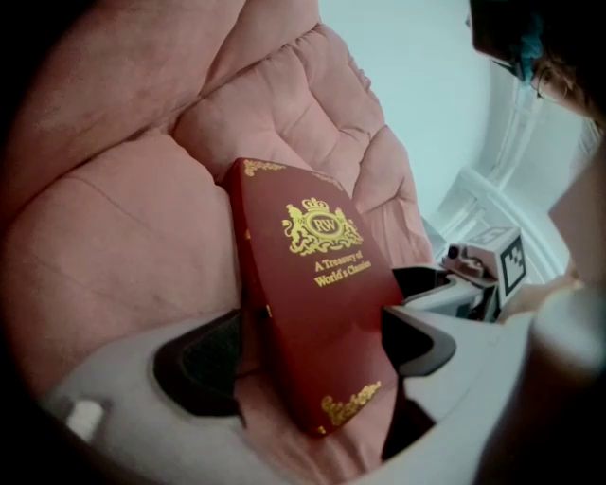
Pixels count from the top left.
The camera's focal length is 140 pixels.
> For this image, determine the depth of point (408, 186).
It's about 337mm away.
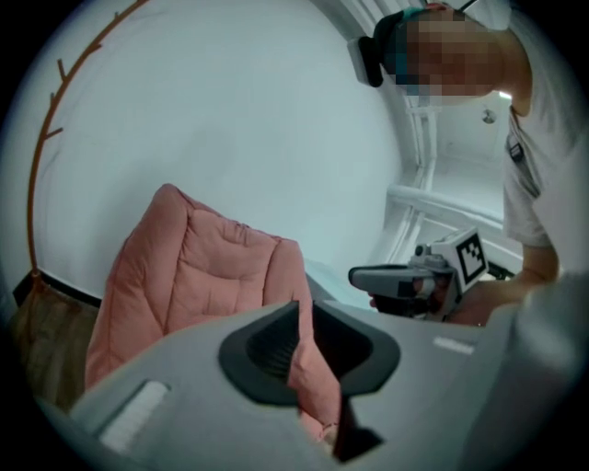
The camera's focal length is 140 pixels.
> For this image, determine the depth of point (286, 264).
It's about 601mm away.
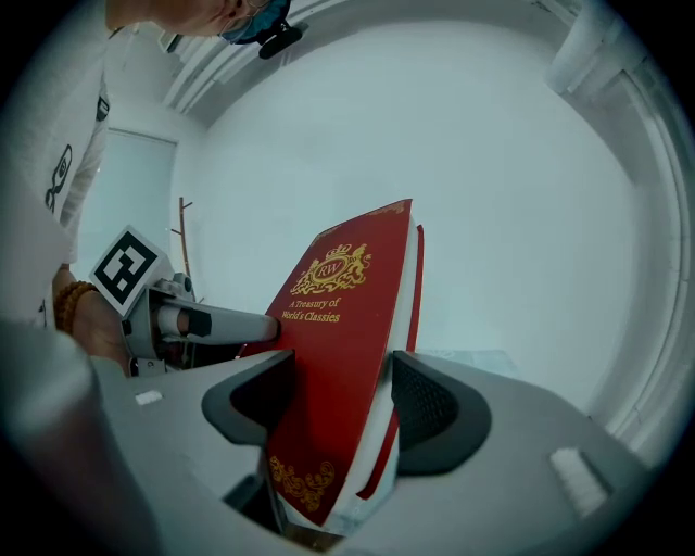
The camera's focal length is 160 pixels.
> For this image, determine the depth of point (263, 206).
It's about 859mm away.
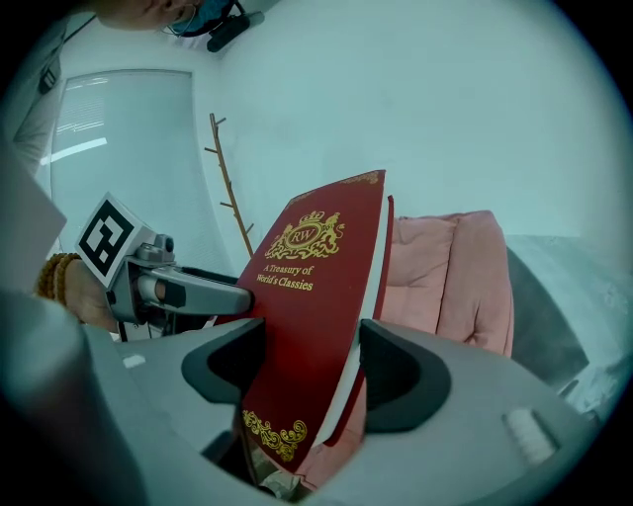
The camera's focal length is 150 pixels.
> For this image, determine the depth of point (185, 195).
It's about 840mm away.
